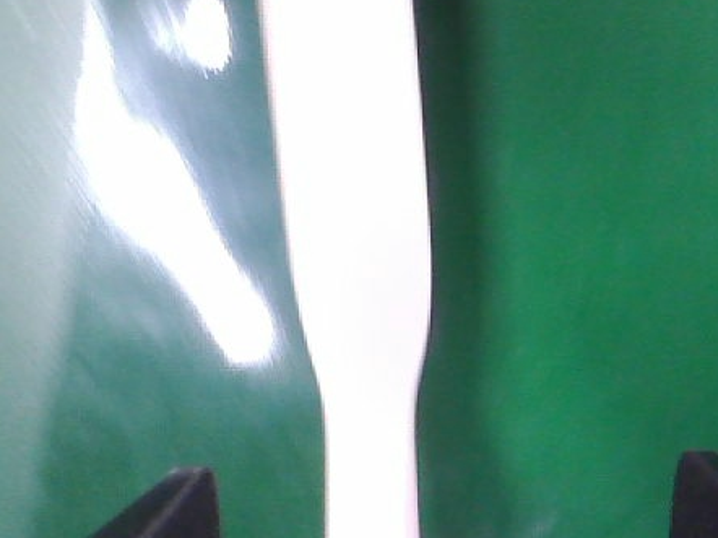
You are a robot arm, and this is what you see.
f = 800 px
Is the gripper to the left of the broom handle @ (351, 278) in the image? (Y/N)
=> N.
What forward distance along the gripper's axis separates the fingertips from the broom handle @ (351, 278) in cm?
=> 9.0
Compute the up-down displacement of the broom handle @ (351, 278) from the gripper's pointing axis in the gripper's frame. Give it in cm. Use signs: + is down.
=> -0.7
